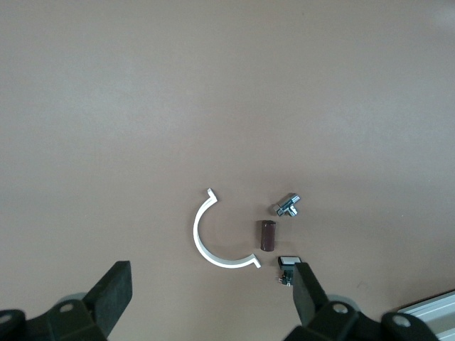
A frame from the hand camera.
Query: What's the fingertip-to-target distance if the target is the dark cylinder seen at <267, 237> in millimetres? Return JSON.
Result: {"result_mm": 433}
